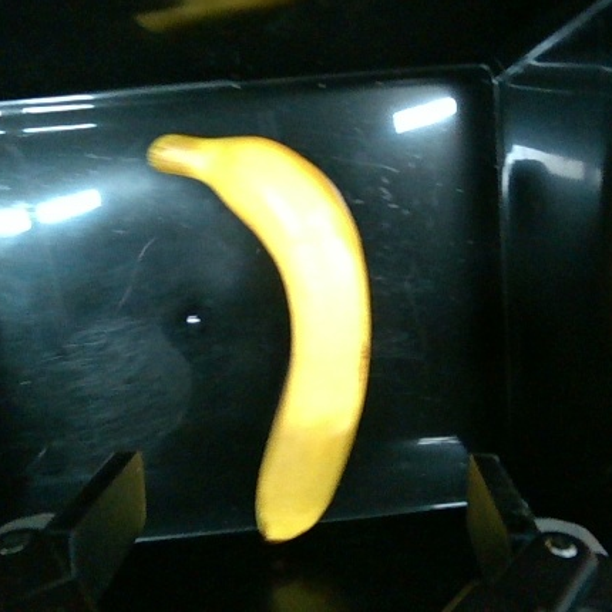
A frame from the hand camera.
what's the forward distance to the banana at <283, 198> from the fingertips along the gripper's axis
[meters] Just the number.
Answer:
0.070
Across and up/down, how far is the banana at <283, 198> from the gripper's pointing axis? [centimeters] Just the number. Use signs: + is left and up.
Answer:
1.3, 8.8
